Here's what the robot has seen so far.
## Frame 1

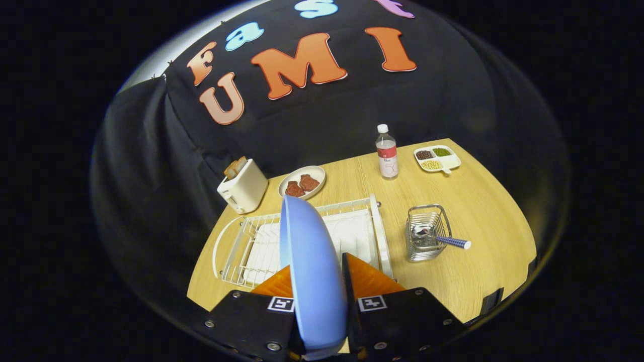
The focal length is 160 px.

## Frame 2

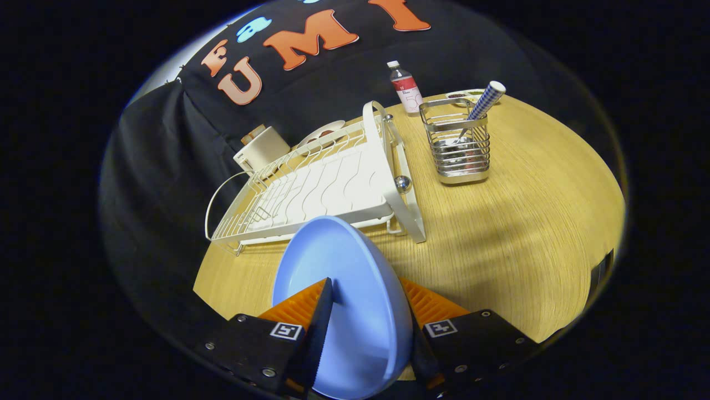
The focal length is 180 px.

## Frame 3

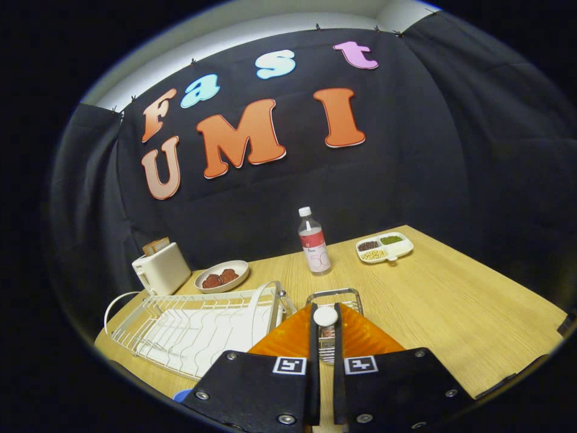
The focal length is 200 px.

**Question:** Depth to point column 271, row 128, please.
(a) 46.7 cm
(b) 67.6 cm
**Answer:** b

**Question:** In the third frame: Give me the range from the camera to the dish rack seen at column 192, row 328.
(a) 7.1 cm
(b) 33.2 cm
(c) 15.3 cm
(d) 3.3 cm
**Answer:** b

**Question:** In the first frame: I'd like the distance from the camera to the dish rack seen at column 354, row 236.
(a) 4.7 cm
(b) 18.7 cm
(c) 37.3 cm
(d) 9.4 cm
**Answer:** c

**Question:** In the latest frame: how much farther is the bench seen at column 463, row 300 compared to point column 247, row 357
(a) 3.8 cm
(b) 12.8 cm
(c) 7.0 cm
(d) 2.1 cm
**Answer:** b

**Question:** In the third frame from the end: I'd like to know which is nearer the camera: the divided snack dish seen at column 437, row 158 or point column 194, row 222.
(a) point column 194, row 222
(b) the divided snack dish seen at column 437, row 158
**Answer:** b

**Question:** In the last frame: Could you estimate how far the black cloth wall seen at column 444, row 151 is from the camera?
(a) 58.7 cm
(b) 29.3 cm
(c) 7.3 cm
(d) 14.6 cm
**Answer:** a

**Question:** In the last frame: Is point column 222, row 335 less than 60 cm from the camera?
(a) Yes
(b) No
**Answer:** a

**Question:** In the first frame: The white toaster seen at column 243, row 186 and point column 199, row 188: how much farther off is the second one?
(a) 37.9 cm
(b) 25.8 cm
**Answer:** b

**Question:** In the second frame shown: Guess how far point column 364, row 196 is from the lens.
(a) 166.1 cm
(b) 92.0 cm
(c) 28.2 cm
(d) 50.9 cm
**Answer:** c

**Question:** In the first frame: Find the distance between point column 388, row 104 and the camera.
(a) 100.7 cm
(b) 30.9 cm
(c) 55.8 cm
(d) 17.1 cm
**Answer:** c

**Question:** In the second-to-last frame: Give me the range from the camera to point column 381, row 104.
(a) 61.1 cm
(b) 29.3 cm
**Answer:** a

